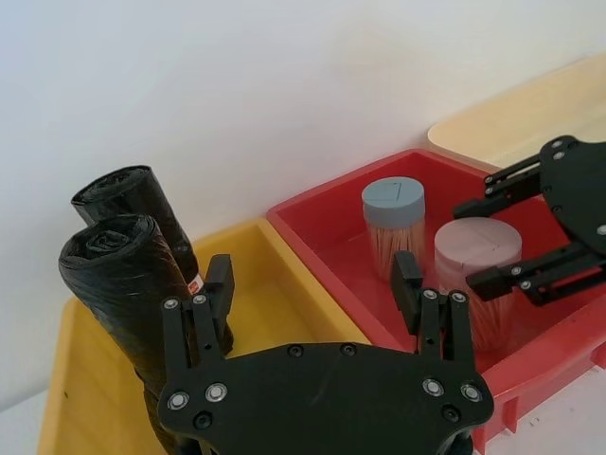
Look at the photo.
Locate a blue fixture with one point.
not in view
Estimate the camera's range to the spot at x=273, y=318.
34.6 cm
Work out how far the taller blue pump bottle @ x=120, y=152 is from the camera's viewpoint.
no taller blue pump bottle visible
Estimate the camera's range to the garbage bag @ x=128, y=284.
16.2 cm
